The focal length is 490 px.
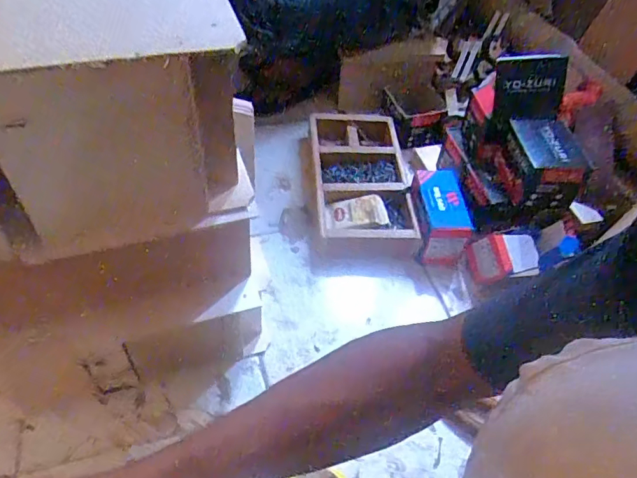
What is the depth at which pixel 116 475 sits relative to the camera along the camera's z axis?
31.5cm

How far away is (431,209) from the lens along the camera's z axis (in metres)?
0.795

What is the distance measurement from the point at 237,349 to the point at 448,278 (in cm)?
35.7

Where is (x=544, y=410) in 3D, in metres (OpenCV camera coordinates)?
(0.117, 0.089, 0.253)

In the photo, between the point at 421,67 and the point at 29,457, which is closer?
the point at 29,457

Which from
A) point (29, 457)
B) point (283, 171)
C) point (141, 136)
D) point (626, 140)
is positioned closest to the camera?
point (141, 136)

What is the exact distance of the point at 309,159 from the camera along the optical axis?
0.974 m

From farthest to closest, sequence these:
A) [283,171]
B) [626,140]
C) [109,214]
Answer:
[283,171] → [626,140] → [109,214]

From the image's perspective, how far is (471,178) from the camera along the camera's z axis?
2.665 feet

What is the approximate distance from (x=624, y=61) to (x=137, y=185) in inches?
30.74

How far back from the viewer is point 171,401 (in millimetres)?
628

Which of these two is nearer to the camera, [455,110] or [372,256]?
[372,256]

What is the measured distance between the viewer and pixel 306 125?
100.7 cm

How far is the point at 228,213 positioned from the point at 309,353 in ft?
1.104

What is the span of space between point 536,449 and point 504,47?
2.990ft

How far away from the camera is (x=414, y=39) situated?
1.045 metres

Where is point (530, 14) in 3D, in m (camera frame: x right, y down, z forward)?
(0.402, -0.425, 0.927)

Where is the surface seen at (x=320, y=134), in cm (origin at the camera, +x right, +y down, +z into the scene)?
(0.5, -21.2, 99.8)

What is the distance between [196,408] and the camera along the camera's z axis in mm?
636

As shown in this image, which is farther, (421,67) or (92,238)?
(421,67)

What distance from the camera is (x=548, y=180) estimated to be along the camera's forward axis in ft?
2.380

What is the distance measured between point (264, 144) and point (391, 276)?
0.354 m

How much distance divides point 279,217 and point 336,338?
24.5cm
